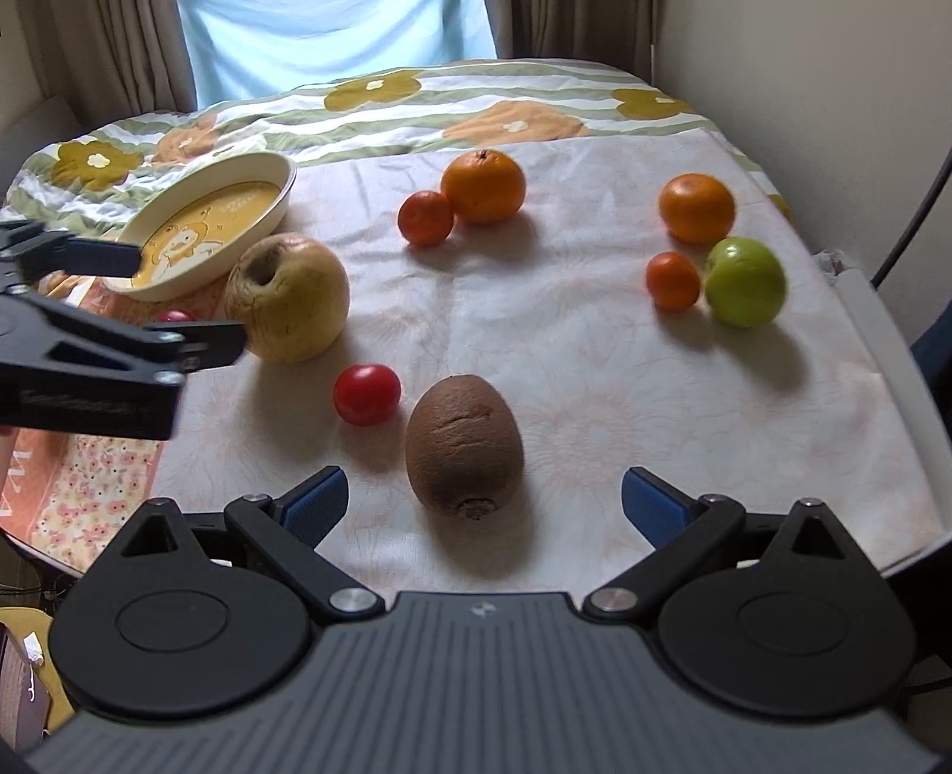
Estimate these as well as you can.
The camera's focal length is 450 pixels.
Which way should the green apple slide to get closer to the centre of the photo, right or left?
left
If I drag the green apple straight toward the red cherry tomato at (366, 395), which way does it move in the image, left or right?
left
